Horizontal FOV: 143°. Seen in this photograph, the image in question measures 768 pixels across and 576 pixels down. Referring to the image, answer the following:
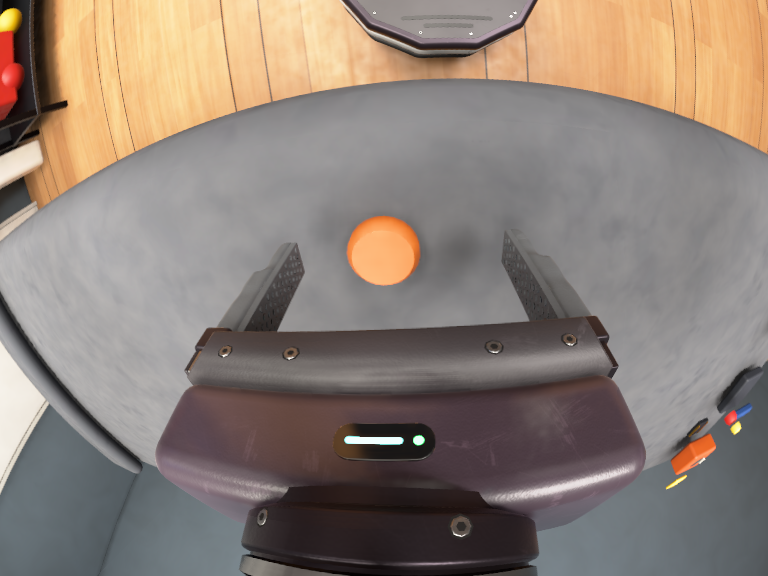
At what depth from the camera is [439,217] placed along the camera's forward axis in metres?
0.190

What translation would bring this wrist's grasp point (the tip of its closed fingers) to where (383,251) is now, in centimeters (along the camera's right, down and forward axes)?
(-0.9, -0.3, 2.9)

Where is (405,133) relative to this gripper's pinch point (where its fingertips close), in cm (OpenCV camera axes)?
(0.4, -7.2, 0.4)

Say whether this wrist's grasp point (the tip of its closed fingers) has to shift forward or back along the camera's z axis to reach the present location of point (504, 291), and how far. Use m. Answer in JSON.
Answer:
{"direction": "forward", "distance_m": 0.057}

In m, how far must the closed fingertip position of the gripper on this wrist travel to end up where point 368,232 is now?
0.032

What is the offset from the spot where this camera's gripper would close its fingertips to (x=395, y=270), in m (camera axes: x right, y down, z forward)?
(-0.001, 0.009, 0.036)

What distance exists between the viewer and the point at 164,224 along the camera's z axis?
0.201 m

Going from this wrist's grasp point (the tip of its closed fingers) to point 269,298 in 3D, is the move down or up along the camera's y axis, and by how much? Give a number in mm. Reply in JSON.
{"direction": "down", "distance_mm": 25}

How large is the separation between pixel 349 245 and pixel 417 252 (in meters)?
0.044

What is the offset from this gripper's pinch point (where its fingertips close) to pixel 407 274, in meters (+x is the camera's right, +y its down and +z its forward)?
(0.007, 0.011, 0.037)

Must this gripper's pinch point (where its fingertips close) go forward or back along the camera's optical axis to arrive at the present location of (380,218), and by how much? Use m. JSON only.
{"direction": "forward", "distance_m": 0.027}

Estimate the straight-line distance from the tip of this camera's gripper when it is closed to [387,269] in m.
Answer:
0.038

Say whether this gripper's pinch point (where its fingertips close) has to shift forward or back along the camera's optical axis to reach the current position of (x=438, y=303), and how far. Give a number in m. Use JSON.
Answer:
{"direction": "forward", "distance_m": 0.067}

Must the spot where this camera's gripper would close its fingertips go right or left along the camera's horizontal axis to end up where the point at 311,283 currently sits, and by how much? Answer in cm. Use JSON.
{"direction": "left", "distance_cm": 6.3}

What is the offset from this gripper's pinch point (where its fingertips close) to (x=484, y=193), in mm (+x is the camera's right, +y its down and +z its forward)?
(54, -39, 16)

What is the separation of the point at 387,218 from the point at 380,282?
0.141 feet

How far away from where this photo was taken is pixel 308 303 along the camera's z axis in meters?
0.237

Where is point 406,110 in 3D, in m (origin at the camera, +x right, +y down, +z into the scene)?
(0.014, -0.109, 0.166)

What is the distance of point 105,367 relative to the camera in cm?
35.0
